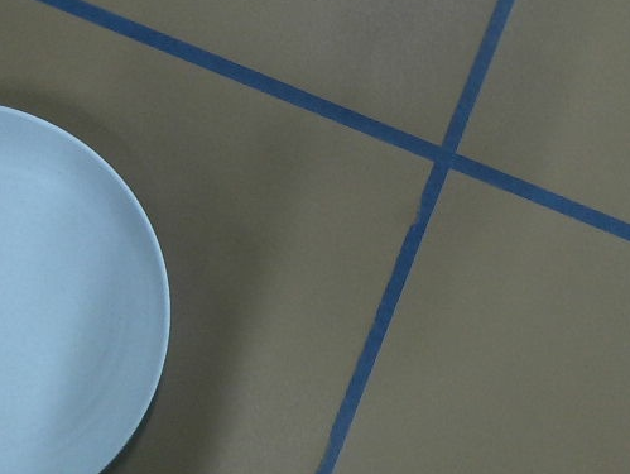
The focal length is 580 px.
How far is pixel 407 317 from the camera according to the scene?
0.354 m

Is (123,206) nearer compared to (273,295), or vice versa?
(123,206)

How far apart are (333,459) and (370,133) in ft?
0.646

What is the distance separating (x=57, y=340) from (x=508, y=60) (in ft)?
1.040

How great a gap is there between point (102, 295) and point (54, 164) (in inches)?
3.10

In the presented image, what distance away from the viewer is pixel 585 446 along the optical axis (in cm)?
35.9

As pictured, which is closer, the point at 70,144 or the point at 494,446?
the point at 70,144

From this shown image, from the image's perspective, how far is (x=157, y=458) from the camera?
1.166 ft

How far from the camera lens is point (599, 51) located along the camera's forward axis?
353 mm

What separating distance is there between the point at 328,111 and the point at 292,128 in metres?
0.024

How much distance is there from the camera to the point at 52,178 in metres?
0.339

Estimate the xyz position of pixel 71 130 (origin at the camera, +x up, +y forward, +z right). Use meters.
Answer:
(0.062, 0.347, -0.143)

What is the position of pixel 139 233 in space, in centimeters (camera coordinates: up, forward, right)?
(0.2, 32.8, -9.7)

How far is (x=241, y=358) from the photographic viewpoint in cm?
35.3

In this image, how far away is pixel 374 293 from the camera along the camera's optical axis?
13.90 inches

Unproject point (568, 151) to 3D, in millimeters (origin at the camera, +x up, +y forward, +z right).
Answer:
(53, 354, 158)

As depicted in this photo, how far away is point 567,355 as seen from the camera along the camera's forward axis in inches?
14.07

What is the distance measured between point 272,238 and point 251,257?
1.6cm

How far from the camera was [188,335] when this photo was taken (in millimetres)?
353

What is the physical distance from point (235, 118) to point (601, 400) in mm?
283

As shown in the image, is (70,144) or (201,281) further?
(201,281)
